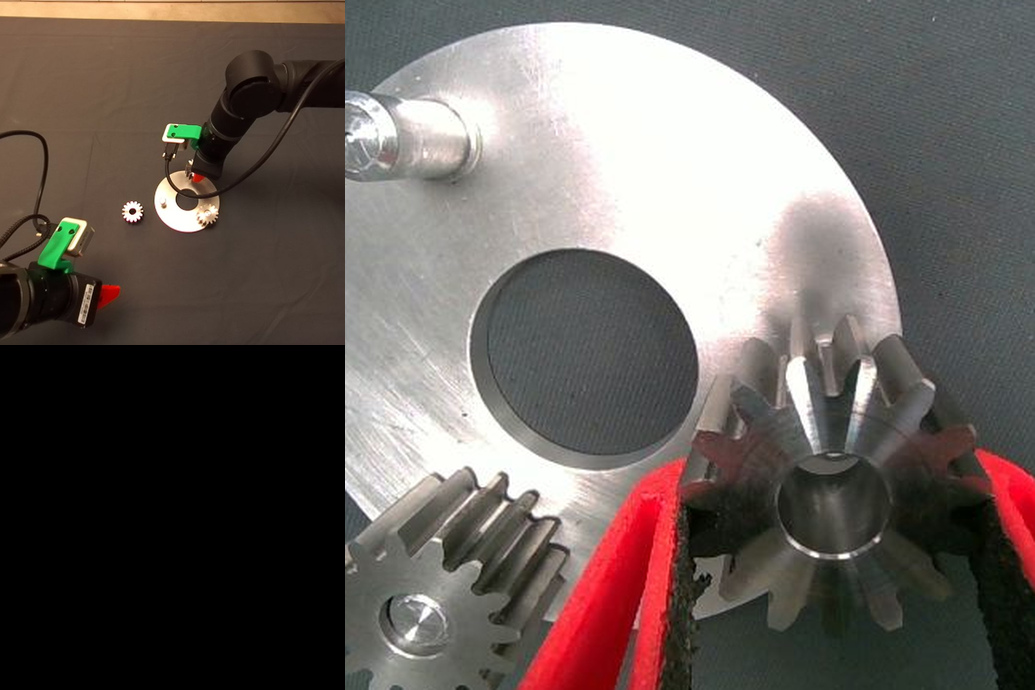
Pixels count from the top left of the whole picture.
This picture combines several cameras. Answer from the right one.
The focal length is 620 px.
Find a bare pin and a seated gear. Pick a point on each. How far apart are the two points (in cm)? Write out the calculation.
Bare pin: at (377, 141), depth ≈ 10.3 cm
Seated gear: at (433, 610), depth ≈ 12.3 cm
Difference in the image plane ≈ 8.9 cm
Depth difference = 12.3 − 10.3 = 2.0 cm
Distance = √(difference in the image plane² + depth difference²) = √(8.9² + 2.0²) = 9.1 cm
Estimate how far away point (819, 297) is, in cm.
12.7
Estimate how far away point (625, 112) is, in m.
0.120
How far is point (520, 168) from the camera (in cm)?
12.4
